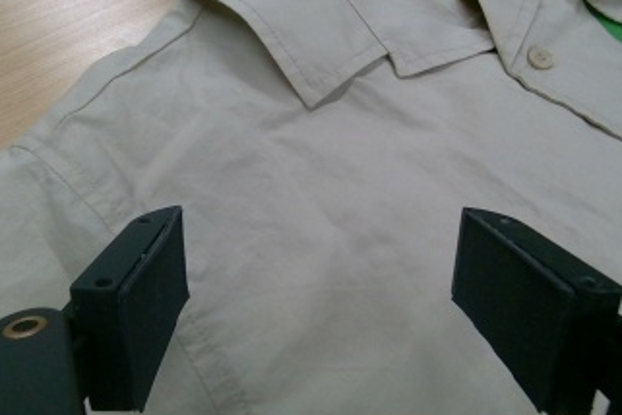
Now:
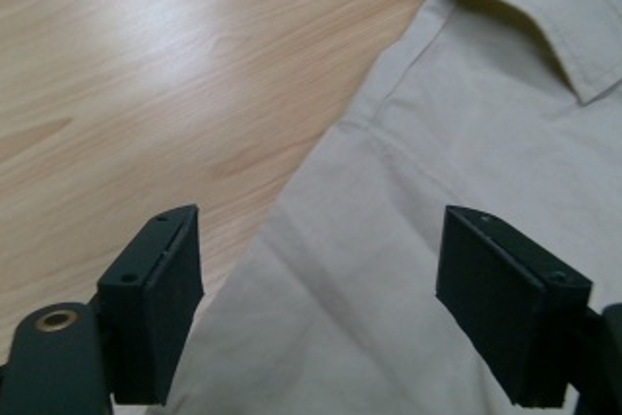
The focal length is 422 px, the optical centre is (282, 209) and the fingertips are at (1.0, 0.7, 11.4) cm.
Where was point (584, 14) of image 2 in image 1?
[309, 13]
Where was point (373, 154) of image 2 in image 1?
[34, 179]
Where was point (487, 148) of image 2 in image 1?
[185, 163]
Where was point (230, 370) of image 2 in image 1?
out of view
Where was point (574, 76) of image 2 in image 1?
[295, 79]
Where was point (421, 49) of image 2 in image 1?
[142, 58]
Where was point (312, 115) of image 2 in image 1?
[11, 137]
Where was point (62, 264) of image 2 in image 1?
out of view
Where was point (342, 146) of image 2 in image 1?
out of view
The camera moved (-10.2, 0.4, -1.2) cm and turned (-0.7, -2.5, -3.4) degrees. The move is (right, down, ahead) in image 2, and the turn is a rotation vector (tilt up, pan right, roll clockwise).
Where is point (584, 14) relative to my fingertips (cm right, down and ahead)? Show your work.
Match in image 1: (309, 13)
Lens distortion: small
With the camera's turn undone = (309, 13) rotated by (0.7, 2.5, 3.4) degrees = (340, 8)
Disparity in x = 340 − 584 = -244 px
Pixels from centre = 340 − 282 = 58 px
Depth = (focal length × move right − pixels from centre × move ahead) ÷ disparity = (422 × (-10.2) − 58 × (-1.2)) ÷ (-244) = (-4304.4 − (-69.6)) ÷ (-244) = -4234.8 ÷ (-244) = 17.4 cm
Right of the camera ≈ 12.6 cm
Down from the camera ≈ -8.1 cm
Offset = (right, down, depth) − fingertips = (12.6, -8.1, 17.4) − (1.0, 0.7, 11.4) = (11.6, -8.8, 6.0) cm
Between the fingers? no
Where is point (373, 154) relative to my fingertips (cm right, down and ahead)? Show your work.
Match in image 1: (34, 179)
Lens distortion: small
With the camera's turn undone = (34, 179) rotated by (0.7, 2.5, 3.4) degrees = (60, 161)
Disparity in x = 60 − 373 = -313 px
Pixels from centre = 60 − 282 = -222 px
Depth = (focal length × move right − pixels from centre × move ahead) ÷ disparity = (422 × (-10.2) − (-222) × (-1.2)) ÷ (-313) = (-4304.4 − 266.4) ÷ (-313) = -4570.8 ÷ (-313) = 14.6 cm
Right of the camera = (x − centre x) × depth ÷ focal length = (373 − 282) × 14.6 ÷ 422 = 3.1 cm
Down from the camera = (y − centre y) × depth ÷ focal length = (154 − 209) × 14.6 ÷ 422 = -1.9 cm
Offset = (right, down, depth) − fingertips = (3.1, -1.9, 14.6) − (1.0, 0.7, 11.4) = (2.1, -2.6, 3.2) cm
Between the fingers? no
